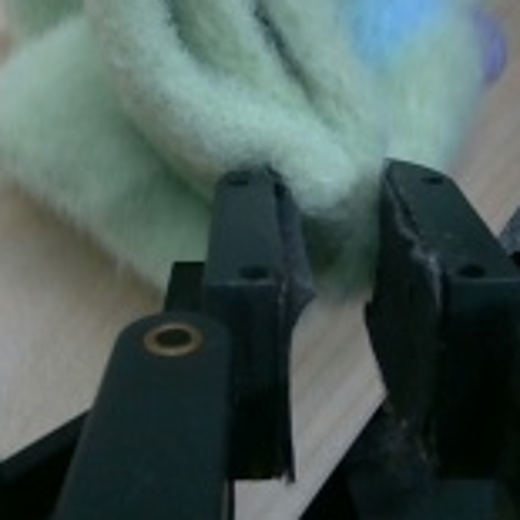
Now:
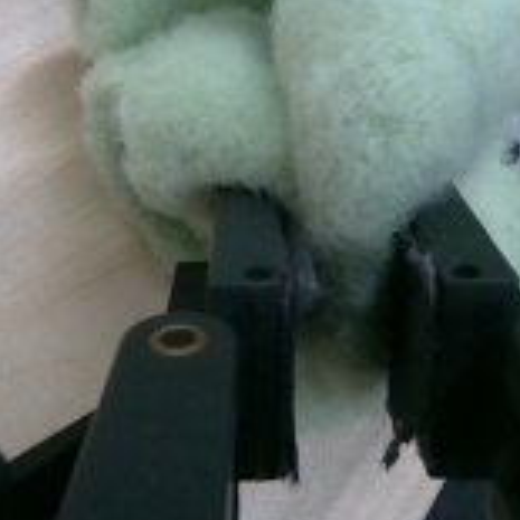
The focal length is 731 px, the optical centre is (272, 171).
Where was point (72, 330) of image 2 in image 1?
out of view
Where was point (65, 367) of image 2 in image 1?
out of view
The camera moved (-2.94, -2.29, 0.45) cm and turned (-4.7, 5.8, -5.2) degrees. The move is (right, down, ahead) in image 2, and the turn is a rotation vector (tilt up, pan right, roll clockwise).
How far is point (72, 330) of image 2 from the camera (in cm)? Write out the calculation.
Same point in image 1: out of view, so can't triangulate
Depth by eye ≈ 11.2 cm
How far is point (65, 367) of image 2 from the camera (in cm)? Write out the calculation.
Same point in image 1: out of view, so can't triangulate
Depth by eye ≈ 11.0 cm
